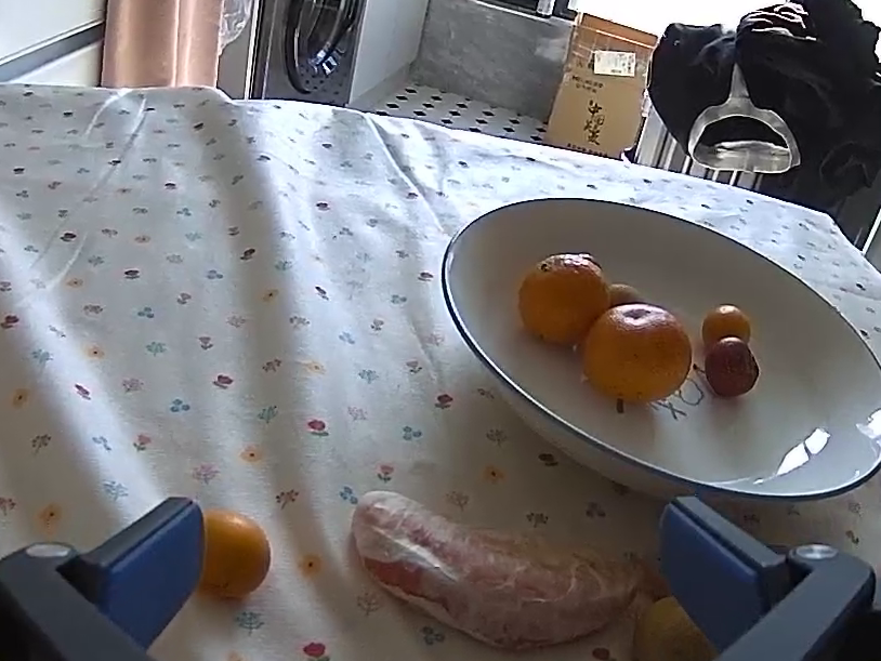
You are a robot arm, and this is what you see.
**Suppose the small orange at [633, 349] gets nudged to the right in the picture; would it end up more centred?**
no

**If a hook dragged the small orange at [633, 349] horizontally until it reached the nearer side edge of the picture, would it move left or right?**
right

